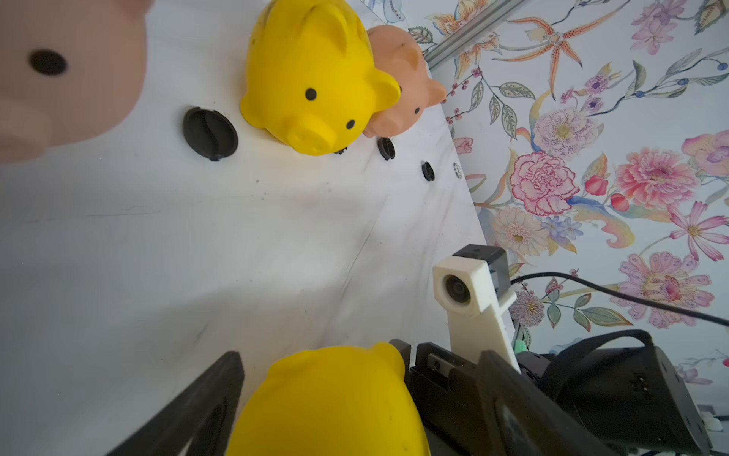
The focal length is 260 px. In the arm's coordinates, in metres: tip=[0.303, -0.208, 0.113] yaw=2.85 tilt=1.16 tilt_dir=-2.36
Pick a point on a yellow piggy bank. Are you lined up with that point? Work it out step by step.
Yellow piggy bank: pixel (317, 89)
Going straight down, the gripper lands at: (237, 365)
Gap right in the picture: about -0.017 m, ignoring height (the point only appears right of the landing spot because of the viewpoint)
Gap up in the picture: about 0.150 m
Picture right, in the arm's axes = (cos(yaw), sin(yaw)) = (cos(2.85), sin(2.85)) = (-0.958, 0.287)
Picture up, in the arm's axes = (-sin(yaw), cos(yaw)) = (-0.287, -0.958)
Move = gap right * picture right + gap up * picture up = -0.017 * (-0.958, 0.287) + 0.150 * (-0.287, -0.958) = (-0.027, -0.149) m
New position = tip + move = (0.303, -0.208) + (-0.027, -0.149) = (0.276, -0.357) m
Length of the move = sqrt((-0.027)^2 + (-0.149)^2) = 0.151 m
Lined up (within 0.02 m)? 0.151 >= 0.02, so no
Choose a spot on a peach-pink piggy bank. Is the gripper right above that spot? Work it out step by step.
Peach-pink piggy bank: pixel (396, 49)
Going straight down, the gripper lands at: (237, 365)
Gap right in the picture: about 0.058 m
Gap up in the picture: about 0.262 m
Picture right, in the arm's axes = (cos(yaw), sin(yaw)) = (cos(2.85), sin(2.85)) = (-0.958, 0.287)
Picture up, in the arm's axes = (-sin(yaw), cos(yaw)) = (-0.287, -0.958)
Move = gap right * picture right + gap up * picture up = 0.058 * (-0.958, 0.287) + 0.262 * (-0.287, -0.958) = (-0.131, -0.234) m
New position = tip + move = (0.303, -0.208) + (-0.131, -0.234) = (0.172, -0.442) m
Length of the move = sqrt((-0.131)^2 + (-0.234)^2) = 0.268 m
Lined up (within 0.02 m)? 0.268 >= 0.02, so no
